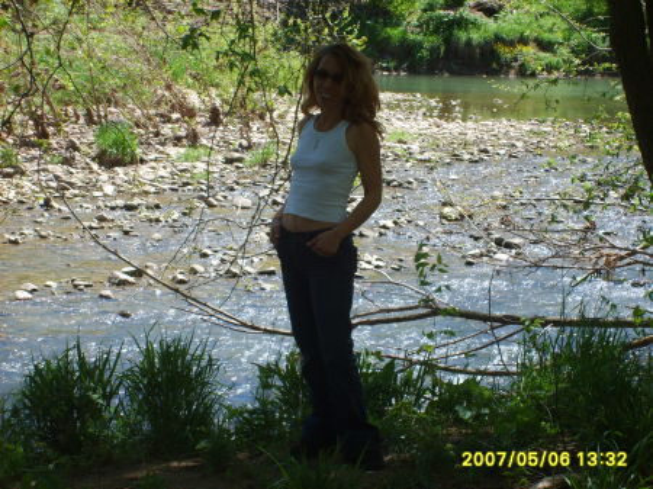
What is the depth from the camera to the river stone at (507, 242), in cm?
1852.7
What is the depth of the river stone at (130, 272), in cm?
1887.7
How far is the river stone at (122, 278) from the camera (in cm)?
1830.7
